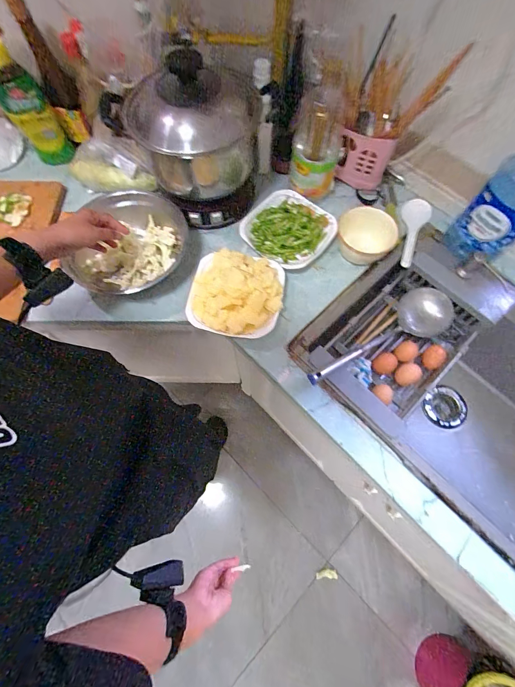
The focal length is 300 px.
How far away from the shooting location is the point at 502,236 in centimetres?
59.2

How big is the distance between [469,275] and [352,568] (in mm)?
1140

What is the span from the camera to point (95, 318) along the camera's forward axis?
63.4 centimetres

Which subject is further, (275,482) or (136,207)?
(275,482)

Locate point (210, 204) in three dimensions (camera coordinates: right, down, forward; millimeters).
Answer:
(-98, -291, 639)

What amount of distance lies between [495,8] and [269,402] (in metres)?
1.06

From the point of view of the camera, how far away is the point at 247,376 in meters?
1.12

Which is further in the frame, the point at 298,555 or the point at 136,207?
the point at 298,555

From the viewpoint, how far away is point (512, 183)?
55.5cm

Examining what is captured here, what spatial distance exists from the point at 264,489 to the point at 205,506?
0.803ft

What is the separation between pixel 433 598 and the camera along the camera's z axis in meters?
1.03

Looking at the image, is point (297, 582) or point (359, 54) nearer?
point (359, 54)

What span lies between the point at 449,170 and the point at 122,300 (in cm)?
80.4

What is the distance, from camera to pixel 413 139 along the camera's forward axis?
0.67 meters

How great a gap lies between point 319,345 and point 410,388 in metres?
0.21

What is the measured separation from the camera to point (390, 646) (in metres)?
1.06

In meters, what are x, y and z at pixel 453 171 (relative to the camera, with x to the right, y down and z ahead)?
(0.460, -0.403, 0.715)

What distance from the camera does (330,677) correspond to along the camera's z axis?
3.584 ft

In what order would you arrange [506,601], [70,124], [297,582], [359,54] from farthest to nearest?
[297,582], [70,124], [359,54], [506,601]

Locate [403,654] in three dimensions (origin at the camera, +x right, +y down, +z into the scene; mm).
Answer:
(492, 1049, 1027)

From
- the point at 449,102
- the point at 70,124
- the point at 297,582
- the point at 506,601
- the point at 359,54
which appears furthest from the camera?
the point at 297,582

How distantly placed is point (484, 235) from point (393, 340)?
26.6cm

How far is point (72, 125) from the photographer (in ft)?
2.38
